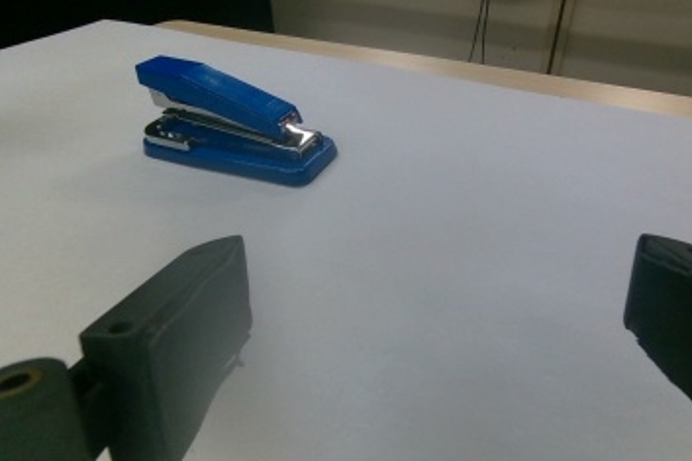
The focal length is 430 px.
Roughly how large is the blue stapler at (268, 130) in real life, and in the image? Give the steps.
Real size: about 12.5 cm
Edge pixels: (161, 106), (333, 145)
Size in the image = sqrt((333 - 161)^2 + (145 - 106)^2) = 176 px
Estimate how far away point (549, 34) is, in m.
1.326
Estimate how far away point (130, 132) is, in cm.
32.4
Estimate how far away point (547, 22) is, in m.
1.308
